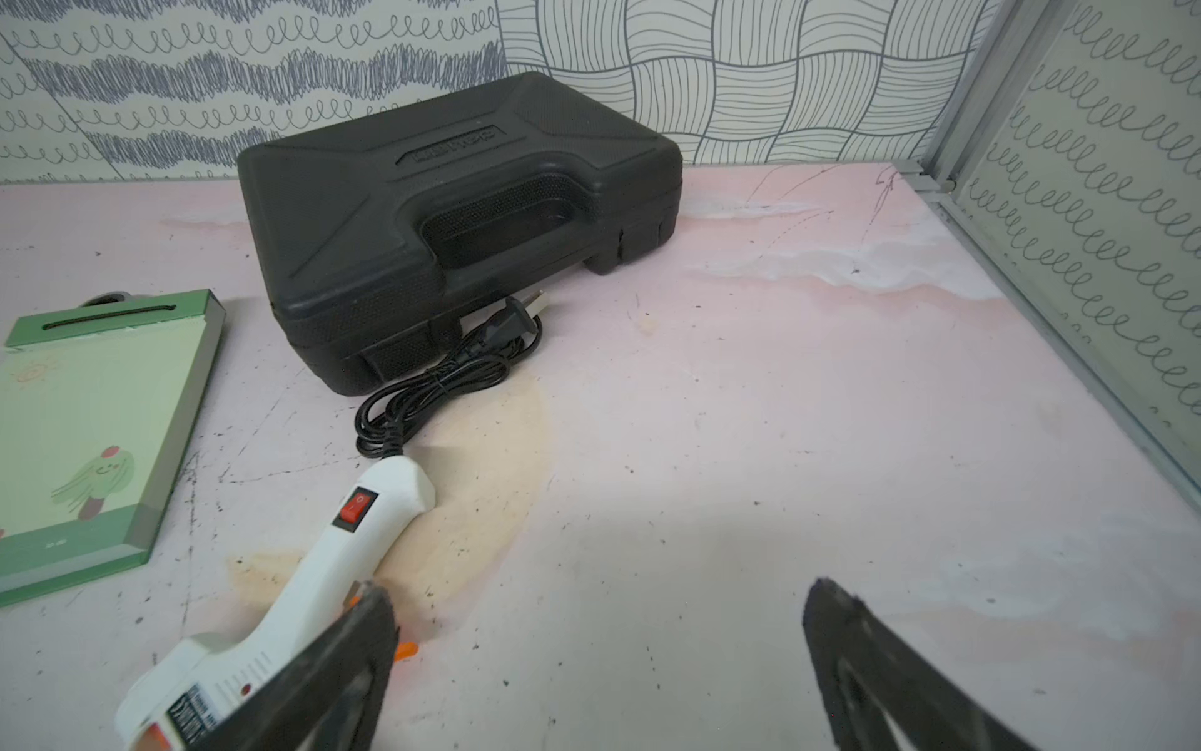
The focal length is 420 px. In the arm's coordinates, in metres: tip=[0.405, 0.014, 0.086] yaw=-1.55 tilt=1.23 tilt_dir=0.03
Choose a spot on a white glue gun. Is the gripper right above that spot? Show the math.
White glue gun: pixel (210, 674)
Spot straight below the gripper: (601, 674)
Gap right in the image ≈ -0.121 m
Gap up in the image ≈ -0.004 m
Image right, in the arm's axes = (cos(yaw), sin(yaw)) = (cos(-1.55), sin(-1.55)) = (0.021, -1.000)
Image up, in the arm's axes = (-sin(yaw), cos(yaw)) = (1.000, 0.021)
Move = gap right * image right + gap up * image up = -0.121 * (0.021, -1.000) + (-0.004) * (1.000, 0.021) = (-0.007, 0.121) m
Goal = tip + move = (0.405, 0.014) + (-0.007, 0.121) = (0.398, 0.135) m
Distance to move = sqrt((-0.007)^2 + 0.121^2) = 0.121 m
Lined up (within 0.02 m)? 0.121 >= 0.02, so no
